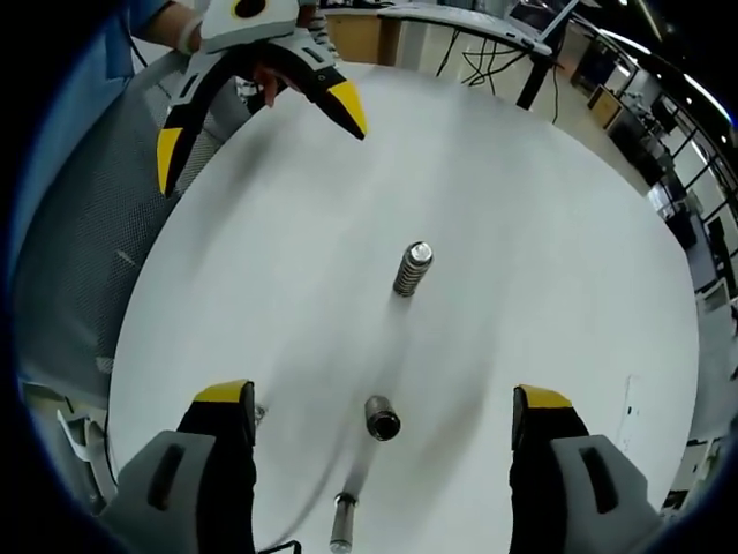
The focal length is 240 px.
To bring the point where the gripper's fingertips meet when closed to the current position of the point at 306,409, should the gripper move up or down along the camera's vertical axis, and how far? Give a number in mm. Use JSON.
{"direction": "down", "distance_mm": 24}

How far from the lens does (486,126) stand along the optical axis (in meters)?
0.270

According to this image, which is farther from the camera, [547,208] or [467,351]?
[547,208]

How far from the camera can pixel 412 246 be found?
0.415 ft

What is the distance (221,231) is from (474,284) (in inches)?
8.79

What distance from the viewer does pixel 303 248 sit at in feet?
0.605

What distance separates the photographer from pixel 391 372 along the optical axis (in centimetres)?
15.7

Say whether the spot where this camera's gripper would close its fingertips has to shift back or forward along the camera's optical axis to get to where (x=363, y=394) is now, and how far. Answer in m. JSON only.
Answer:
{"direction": "forward", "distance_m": 0.025}

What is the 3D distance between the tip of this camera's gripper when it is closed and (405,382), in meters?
0.033

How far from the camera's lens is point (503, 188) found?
22.5 cm

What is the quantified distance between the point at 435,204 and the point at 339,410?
184 mm

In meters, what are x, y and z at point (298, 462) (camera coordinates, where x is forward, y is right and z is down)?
(0.129, -0.056, 0.125)

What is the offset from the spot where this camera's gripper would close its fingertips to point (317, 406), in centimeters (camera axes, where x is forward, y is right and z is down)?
(2.0, -4.5, 2.2)

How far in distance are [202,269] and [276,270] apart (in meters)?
0.074

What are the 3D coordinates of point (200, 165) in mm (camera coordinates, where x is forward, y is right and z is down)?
(225, -230, -150)

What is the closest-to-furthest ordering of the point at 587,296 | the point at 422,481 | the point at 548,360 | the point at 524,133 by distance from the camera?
the point at 422,481, the point at 548,360, the point at 587,296, the point at 524,133

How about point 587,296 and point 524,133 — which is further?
point 524,133

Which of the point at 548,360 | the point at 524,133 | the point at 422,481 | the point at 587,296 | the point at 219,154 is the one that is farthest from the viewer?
the point at 524,133

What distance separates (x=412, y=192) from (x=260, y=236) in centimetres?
14.0

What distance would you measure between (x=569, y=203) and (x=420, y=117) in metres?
0.224

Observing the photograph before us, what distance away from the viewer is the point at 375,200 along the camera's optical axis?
0.205 meters

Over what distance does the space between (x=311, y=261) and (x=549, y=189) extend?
0.289m

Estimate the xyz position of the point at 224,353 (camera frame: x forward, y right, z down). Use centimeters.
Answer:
(15.1, -11.5, 5.4)

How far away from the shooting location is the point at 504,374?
160mm

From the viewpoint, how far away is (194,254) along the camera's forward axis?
0.176 meters

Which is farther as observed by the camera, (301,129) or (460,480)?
(301,129)

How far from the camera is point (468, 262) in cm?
19.0
